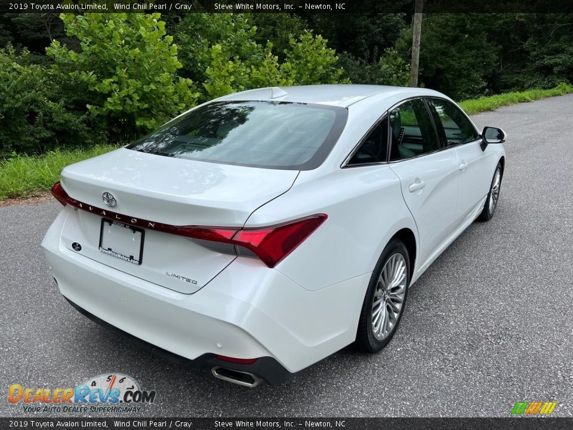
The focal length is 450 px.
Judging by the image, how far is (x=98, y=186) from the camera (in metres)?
2.17

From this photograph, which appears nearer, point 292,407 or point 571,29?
point 292,407

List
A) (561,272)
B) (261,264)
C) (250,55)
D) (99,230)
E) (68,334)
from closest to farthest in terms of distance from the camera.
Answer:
(261,264), (99,230), (68,334), (561,272), (250,55)

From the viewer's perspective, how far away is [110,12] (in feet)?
25.2

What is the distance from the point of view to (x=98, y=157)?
8.71 feet

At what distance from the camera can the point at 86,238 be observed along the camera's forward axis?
234 centimetres

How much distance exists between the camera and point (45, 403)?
2322 millimetres

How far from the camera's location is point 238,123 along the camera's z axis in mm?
2850

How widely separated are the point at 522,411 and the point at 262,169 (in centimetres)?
178

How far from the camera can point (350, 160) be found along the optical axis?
2473mm

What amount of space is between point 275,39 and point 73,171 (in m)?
26.2

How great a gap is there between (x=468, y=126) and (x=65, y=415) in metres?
3.86

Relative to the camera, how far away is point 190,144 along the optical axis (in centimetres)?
268

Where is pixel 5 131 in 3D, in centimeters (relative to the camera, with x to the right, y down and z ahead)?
(-475, -141, 765)

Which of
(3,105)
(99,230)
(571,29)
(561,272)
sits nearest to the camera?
(99,230)

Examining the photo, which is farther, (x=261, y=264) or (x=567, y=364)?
(x=567, y=364)

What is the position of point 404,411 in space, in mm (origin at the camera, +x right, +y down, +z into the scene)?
(594, 986, 2271)

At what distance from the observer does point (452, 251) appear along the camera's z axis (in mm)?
4277

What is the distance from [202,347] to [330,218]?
81cm

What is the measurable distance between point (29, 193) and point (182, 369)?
4.27 m

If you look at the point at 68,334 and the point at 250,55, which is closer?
the point at 68,334

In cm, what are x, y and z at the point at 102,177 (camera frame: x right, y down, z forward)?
(-91, -19, 224)

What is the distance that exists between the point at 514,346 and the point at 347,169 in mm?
1553
